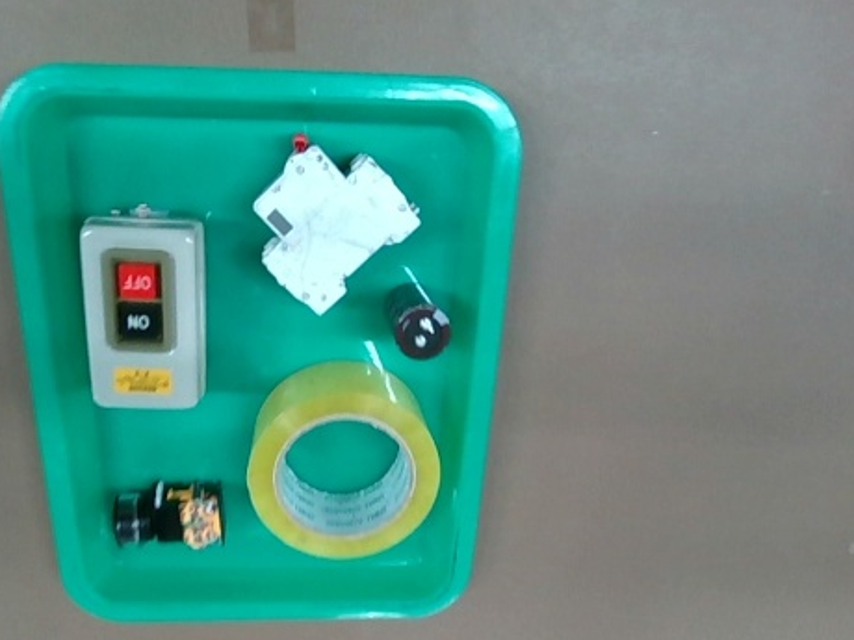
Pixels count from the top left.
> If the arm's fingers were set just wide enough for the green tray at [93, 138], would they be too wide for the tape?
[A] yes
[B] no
[A] yes
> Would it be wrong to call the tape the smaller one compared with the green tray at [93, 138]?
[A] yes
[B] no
[B] no
